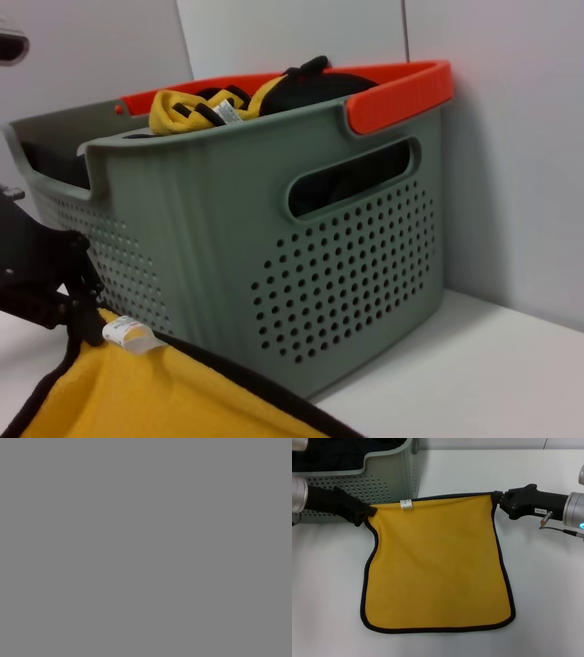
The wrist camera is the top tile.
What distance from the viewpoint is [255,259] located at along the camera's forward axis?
31.1 centimetres

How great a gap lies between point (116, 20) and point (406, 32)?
39.3cm

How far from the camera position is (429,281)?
41.8 cm

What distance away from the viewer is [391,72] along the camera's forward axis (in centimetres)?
42.5

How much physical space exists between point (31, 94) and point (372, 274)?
0.46 m

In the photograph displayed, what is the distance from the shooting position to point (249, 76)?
0.58 metres

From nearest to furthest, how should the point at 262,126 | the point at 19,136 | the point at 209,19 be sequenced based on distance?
1. the point at 262,126
2. the point at 19,136
3. the point at 209,19

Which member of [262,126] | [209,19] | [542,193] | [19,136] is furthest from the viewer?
[209,19]

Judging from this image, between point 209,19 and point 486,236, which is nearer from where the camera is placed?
point 486,236

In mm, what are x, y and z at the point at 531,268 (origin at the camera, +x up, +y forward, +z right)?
(-34, 402, 168)

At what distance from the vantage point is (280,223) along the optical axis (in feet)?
1.03

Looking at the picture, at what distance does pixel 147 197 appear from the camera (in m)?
0.30

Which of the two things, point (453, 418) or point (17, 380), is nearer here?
point (453, 418)

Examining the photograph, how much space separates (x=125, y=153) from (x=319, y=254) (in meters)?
0.13

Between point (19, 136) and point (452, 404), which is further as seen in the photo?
point (19, 136)

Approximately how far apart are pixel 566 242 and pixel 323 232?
16.9cm

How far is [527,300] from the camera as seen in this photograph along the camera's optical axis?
41.4 centimetres

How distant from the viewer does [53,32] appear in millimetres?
619

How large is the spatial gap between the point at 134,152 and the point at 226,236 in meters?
0.06

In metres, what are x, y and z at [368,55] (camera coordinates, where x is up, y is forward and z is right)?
(0.137, 0.461, 0.059)

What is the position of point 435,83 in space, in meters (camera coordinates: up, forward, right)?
(0.088, 0.358, 0.088)

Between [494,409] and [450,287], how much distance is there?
0.15 meters

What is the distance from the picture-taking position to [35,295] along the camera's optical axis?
344 mm
